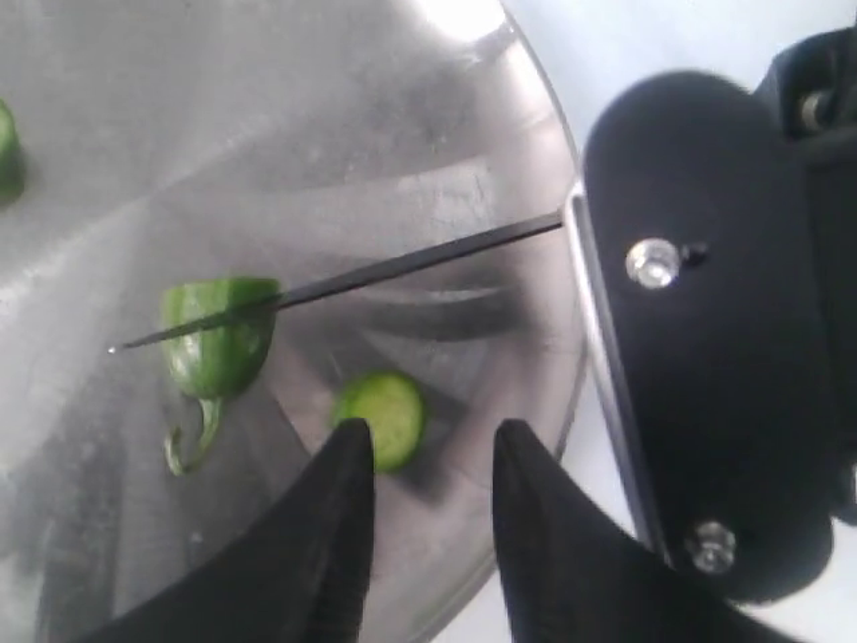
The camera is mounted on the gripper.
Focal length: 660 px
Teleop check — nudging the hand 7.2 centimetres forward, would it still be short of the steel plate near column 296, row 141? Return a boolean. True
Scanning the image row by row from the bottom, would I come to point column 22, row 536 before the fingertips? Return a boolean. True
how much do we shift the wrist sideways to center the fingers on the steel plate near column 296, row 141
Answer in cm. 4.0 to the left
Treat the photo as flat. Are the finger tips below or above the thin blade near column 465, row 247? Below
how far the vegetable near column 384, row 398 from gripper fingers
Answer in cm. 5.4
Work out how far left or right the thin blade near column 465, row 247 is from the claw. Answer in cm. 1.0 to the right
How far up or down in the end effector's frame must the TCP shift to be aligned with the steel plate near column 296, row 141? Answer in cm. 4.5 up
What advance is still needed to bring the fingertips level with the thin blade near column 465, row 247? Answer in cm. 9.7
